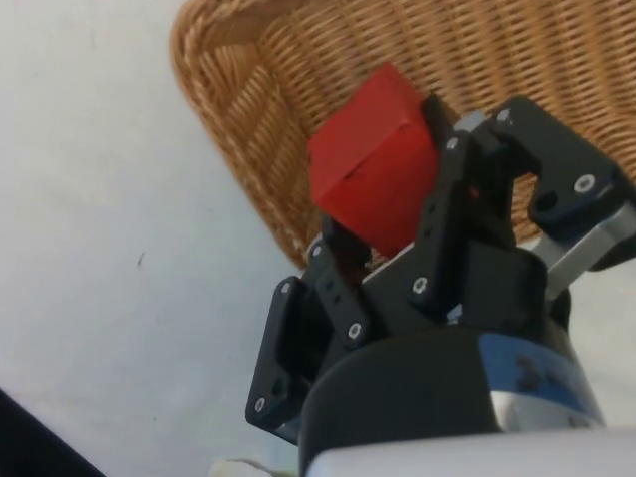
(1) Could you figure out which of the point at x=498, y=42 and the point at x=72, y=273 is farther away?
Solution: The point at x=72, y=273.
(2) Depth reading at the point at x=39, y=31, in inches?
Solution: 14.4 inches.
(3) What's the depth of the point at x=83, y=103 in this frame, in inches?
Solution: 15.5 inches.
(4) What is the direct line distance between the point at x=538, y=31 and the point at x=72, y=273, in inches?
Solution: 14.9 inches.
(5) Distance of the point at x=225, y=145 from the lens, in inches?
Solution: 12.9 inches.
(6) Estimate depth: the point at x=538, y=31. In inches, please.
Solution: 12.9 inches.
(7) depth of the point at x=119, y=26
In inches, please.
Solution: 14.1 inches.
